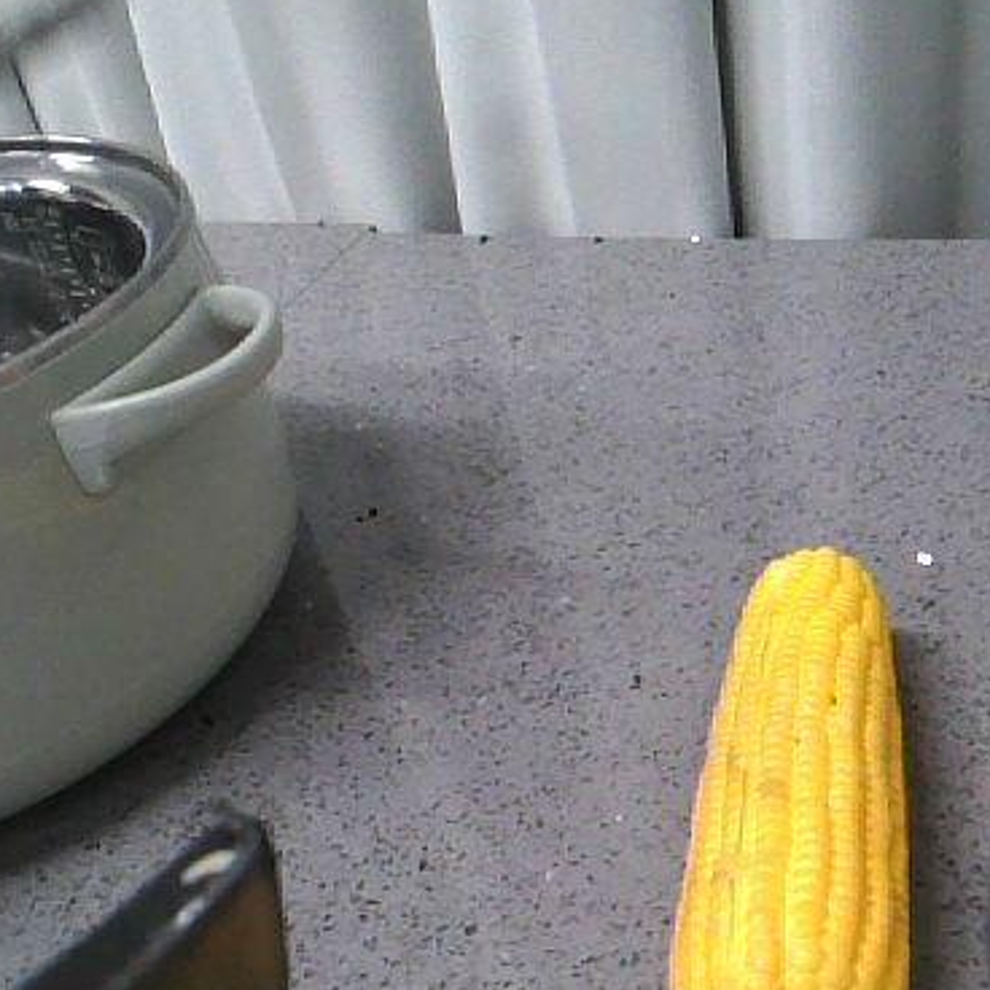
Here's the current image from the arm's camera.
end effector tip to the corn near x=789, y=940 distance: 16 centimeters
